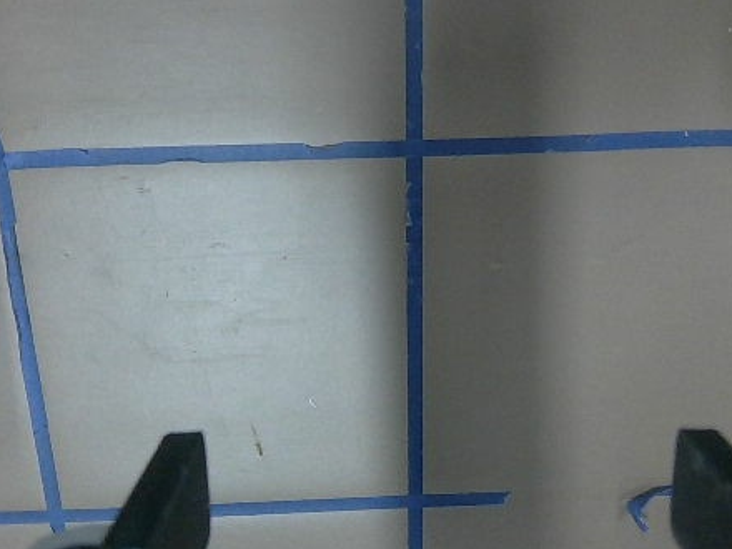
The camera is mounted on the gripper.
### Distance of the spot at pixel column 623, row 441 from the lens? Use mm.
About 508 millimeters.

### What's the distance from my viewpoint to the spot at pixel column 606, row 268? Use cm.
About 47.0 centimeters.

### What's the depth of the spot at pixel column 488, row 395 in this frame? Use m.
About 0.495 meters.

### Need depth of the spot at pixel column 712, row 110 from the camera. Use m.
About 0.441 meters.

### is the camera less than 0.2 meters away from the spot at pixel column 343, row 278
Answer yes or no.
No.

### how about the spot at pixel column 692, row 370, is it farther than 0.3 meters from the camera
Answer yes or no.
Yes.

